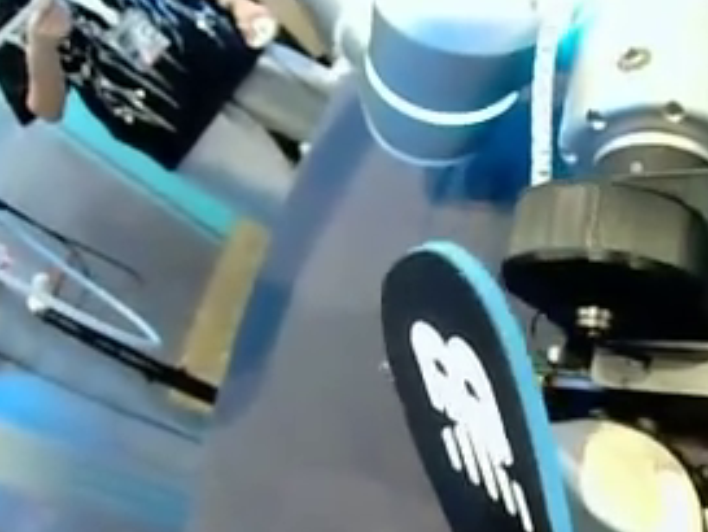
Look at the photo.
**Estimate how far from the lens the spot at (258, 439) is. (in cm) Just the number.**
41.7

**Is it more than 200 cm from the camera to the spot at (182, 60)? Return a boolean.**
false

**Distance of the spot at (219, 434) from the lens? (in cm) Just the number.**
45.9

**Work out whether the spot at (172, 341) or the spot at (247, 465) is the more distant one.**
spot at (172, 341)

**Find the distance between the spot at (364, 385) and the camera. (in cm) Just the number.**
36.3

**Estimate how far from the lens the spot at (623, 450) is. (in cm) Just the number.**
13.4

